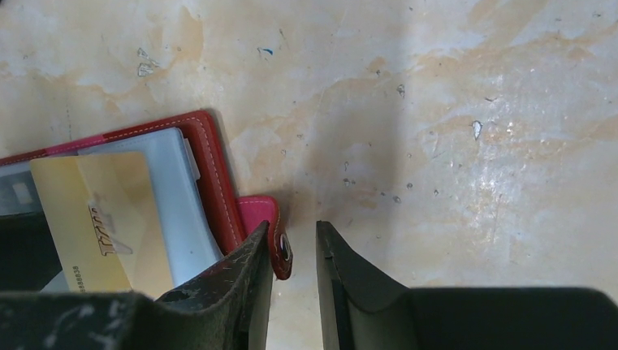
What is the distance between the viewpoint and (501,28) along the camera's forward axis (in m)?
0.12

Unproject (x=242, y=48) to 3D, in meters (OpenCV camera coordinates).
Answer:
(-0.027, -0.051, 0.141)

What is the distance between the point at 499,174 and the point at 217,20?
0.406 ft

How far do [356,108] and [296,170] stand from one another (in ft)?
0.12

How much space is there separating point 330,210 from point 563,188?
87 mm

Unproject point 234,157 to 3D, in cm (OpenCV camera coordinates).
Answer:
(-3.3, -0.8, 15.6)

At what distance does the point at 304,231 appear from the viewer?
157 mm

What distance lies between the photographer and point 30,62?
17.0cm

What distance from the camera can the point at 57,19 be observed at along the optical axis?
6.25 inches

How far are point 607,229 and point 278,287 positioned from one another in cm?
13.5

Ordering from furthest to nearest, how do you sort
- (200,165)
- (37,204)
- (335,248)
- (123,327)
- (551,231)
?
(37,204) → (200,165) → (551,231) → (335,248) → (123,327)

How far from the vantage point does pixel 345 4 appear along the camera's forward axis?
4.98 inches

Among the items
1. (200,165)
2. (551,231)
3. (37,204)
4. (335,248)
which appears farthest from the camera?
(37,204)

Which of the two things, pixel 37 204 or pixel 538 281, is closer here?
pixel 538 281

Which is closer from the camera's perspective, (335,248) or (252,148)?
(335,248)

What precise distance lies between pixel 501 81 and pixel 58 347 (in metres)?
0.14

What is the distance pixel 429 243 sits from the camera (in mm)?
144

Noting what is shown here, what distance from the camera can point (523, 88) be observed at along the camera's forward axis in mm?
120

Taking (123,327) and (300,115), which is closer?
(123,327)

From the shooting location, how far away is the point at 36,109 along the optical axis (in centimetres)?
17.7

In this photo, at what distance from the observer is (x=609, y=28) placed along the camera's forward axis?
10.9 centimetres

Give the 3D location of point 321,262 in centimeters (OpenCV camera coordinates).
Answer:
(0.5, 3.2, 12.9)
